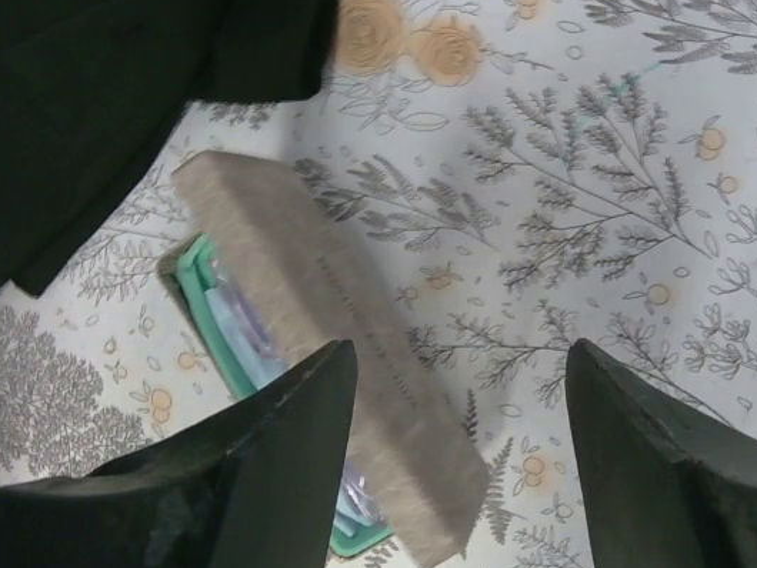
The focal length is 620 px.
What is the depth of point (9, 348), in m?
0.310
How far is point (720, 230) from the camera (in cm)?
26.2
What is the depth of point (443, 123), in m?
0.276
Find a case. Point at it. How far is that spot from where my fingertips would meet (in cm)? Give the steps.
Where the fingertips would meet: at (458, 350), depth ≈ 14.9 cm
Case: at (322, 288), depth ≈ 21.8 cm
Forward = object depth − fingertip depth = 21.8 − 14.9 = 6.9 cm
Right of the fingertips ≈ -4.8 cm
Down from the fingertips ≈ -1.3 cm
Total distance = √(forward² + right² + down²) = √(6.9² + (-4.8)² + (-1.3)²) = 8.5 cm
